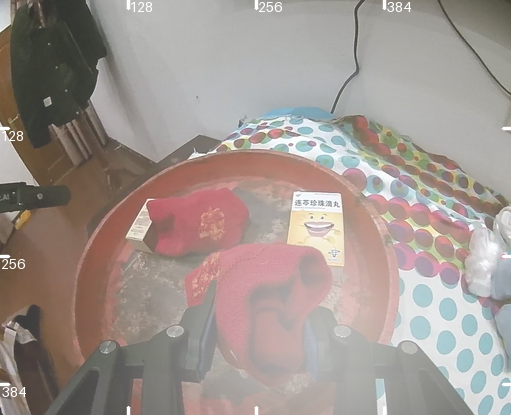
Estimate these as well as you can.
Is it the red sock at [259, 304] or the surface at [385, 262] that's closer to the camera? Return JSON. {"estimate": "red sock at [259, 304]"}
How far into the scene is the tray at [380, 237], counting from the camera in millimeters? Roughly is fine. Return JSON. {"estimate_mm": 178}
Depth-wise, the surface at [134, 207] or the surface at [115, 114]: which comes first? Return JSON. {"estimate": "surface at [134, 207]"}
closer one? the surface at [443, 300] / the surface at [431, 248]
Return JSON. {"estimate": "surface at [443, 300]"}
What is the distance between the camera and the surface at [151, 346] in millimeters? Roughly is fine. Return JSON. {"estimate_mm": 62}
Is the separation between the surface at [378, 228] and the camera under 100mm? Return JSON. {"estimate": false}
